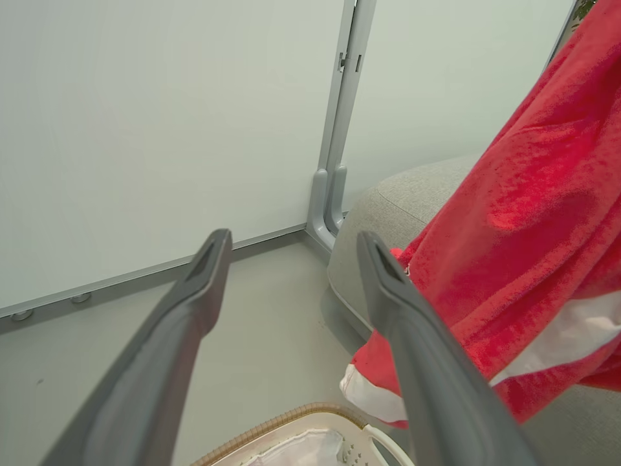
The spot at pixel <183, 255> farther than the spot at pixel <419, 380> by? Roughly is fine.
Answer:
24 inches
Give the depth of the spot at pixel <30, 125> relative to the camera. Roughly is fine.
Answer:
16 inches
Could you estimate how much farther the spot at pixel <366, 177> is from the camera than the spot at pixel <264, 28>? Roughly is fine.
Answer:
15 inches
